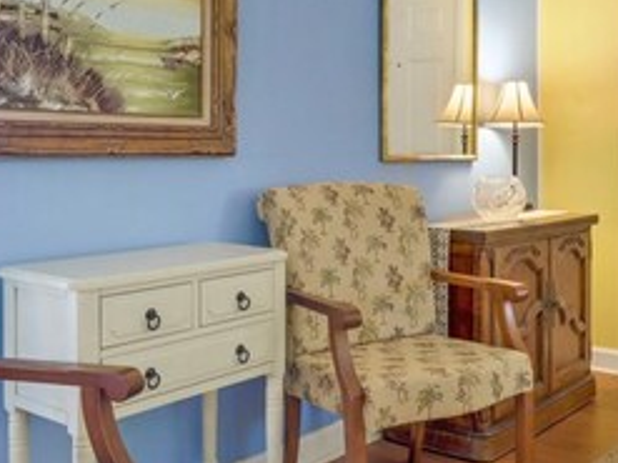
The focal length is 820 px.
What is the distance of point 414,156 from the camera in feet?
10.8

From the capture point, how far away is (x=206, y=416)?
254cm

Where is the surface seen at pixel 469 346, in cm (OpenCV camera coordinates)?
(52, 37, 261)

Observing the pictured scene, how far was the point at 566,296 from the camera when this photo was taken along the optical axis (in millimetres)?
3328

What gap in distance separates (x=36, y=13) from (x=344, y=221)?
107cm

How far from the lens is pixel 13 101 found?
215 cm

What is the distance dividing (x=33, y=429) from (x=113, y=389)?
78 cm

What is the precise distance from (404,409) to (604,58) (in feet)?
7.89

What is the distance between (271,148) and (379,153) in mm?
548

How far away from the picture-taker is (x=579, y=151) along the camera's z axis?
3963 millimetres

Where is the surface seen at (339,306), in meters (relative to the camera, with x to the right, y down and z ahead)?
(0.09, 0.20, 2.22)

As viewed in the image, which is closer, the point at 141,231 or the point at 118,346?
the point at 118,346

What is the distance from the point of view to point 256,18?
268 cm

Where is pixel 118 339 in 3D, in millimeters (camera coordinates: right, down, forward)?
(-408, 237, 1942)

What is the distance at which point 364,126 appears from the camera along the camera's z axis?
3.09 m

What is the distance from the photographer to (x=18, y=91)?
2160 mm

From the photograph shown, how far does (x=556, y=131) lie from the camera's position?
405 cm

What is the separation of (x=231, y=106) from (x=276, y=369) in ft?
2.71

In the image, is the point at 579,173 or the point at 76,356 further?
the point at 579,173

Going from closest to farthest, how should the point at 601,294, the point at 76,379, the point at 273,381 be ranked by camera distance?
the point at 76,379 < the point at 273,381 < the point at 601,294

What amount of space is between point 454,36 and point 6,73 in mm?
1966

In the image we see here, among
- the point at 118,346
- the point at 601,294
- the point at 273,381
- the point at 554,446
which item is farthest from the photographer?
the point at 601,294

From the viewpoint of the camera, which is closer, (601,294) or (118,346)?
(118,346)
